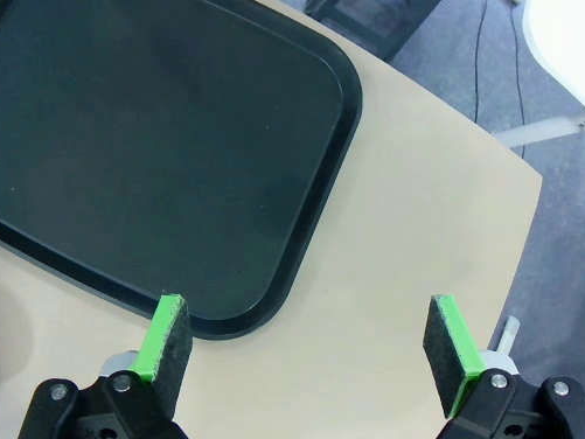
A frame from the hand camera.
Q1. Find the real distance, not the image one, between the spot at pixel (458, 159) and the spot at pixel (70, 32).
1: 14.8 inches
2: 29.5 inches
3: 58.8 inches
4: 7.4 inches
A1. 1

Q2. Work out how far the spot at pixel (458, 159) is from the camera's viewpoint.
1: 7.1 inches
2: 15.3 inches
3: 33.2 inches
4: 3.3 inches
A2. 2

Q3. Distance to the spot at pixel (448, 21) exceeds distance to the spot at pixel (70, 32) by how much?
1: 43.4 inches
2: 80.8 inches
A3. 1

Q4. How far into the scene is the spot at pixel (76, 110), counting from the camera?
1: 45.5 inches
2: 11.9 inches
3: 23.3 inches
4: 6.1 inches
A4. 2

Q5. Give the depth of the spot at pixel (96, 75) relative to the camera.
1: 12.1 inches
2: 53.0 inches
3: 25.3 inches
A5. 1

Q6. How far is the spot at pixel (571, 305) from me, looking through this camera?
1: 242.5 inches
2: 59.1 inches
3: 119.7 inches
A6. 2

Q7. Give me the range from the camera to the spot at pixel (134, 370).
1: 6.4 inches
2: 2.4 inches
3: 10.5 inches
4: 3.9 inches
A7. 4

